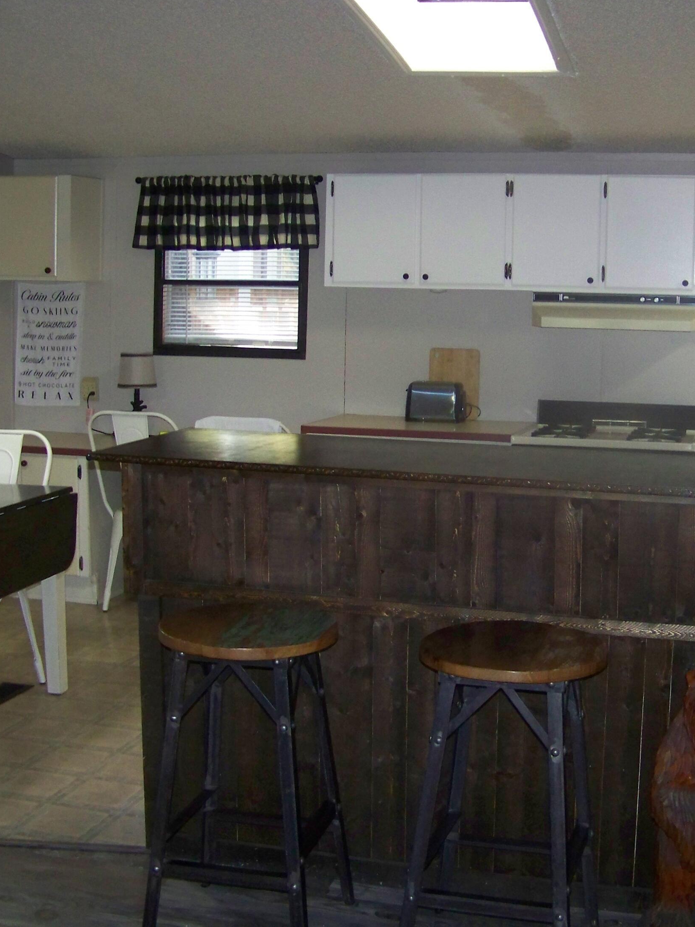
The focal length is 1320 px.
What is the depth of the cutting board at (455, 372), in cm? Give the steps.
Endpoints: (466, 348), (466, 419)
Actual size ≈ 33.0 cm
Size in the image = 419 - 348 = 71 px
Depth = focal length × actual size / size in the image = 1320 × 33.0 / 71 = 613.5 cm
